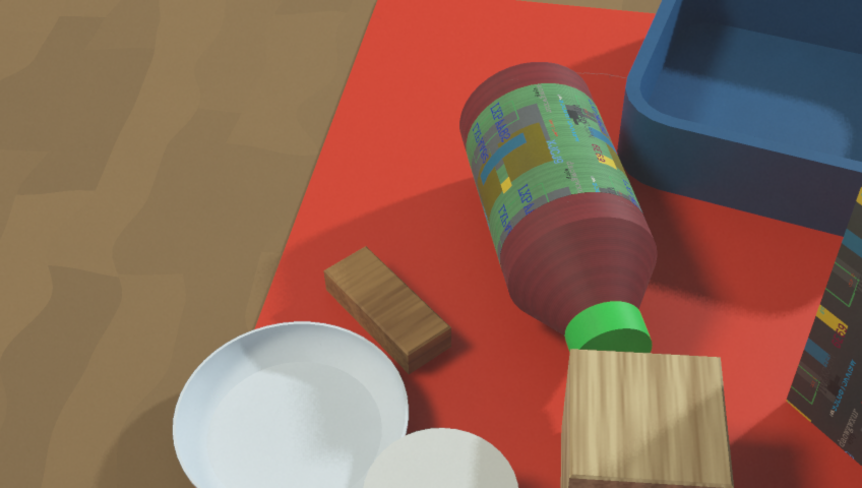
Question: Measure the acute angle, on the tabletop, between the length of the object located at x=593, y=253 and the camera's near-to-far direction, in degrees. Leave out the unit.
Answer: 9

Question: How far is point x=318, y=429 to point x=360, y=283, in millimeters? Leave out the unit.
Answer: 67

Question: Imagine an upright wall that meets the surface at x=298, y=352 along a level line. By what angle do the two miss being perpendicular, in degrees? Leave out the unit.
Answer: 34

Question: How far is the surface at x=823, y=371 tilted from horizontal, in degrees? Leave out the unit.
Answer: 90

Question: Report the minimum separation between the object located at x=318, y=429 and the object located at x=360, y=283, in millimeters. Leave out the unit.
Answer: 8

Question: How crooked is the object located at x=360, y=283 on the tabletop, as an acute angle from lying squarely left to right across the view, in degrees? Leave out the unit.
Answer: 51

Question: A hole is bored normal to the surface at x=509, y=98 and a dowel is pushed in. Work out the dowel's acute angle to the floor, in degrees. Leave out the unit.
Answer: 66

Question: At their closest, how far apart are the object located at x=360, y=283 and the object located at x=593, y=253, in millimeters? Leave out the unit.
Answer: 27

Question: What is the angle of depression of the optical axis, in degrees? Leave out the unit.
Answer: 47

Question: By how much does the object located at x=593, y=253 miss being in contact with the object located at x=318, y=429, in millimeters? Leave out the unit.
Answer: 54

